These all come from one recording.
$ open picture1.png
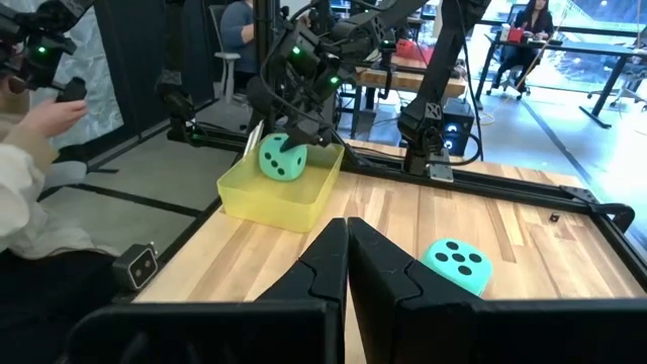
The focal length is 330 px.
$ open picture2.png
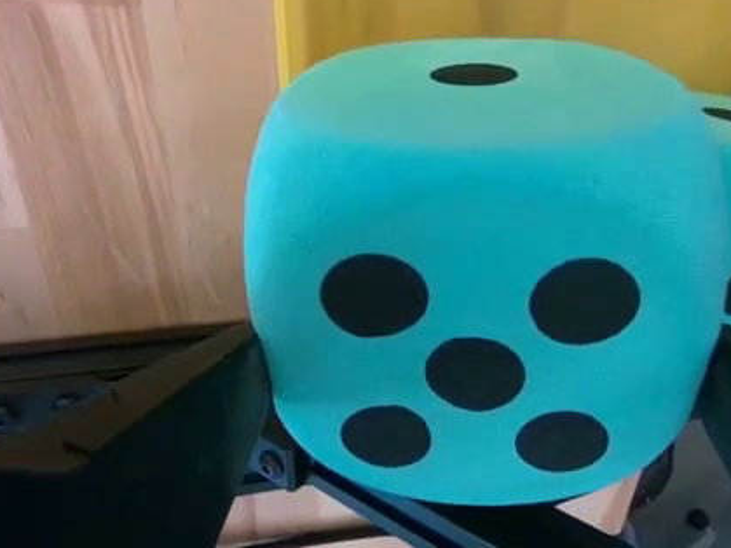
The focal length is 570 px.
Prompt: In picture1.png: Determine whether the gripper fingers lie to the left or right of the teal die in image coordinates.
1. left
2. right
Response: 1

